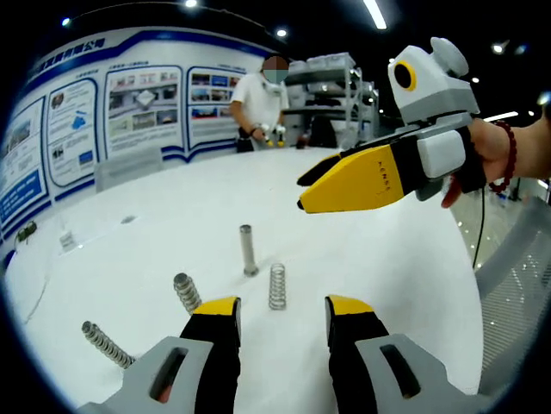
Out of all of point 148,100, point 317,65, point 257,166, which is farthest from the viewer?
point 317,65

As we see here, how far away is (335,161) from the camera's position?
144mm

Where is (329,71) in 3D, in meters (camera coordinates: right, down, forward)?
(0.641, -1.803, 1.780)

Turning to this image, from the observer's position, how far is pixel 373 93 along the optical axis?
2.553 meters

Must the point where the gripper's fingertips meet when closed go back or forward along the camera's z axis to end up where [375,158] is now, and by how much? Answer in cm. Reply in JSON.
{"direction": "back", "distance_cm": 4.3}

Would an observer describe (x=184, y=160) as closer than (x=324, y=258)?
No

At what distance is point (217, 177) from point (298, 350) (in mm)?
594

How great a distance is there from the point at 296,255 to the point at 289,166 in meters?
0.574

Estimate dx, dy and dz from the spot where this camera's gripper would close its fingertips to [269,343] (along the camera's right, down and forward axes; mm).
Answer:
(-12, 46, 1)

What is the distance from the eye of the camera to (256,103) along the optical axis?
1.235m

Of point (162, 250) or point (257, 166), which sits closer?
point (162, 250)

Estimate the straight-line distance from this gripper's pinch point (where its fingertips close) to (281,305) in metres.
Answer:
0.045

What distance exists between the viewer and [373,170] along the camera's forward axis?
75mm

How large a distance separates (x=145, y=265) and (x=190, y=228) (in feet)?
0.354

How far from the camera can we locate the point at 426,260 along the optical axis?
0.187 metres

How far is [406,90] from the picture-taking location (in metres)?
0.100

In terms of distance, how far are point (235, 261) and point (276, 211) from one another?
15.1cm

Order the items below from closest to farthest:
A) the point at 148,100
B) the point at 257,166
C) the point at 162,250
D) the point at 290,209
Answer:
the point at 162,250
the point at 290,209
the point at 257,166
the point at 148,100

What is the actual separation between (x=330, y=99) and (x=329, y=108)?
15.9cm

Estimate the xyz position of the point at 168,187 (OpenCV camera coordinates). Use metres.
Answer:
(-0.368, -0.079, 0.522)

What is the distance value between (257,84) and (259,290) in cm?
148.4

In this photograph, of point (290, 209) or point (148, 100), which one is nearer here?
point (290, 209)

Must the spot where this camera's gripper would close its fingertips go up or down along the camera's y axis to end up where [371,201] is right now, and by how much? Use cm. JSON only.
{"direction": "up", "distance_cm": 6.3}

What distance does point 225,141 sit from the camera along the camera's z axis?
7.747ft

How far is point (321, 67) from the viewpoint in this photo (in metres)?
1.766

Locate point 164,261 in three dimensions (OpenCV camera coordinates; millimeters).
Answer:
(-154, 67, 202)

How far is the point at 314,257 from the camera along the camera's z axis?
0.715 feet
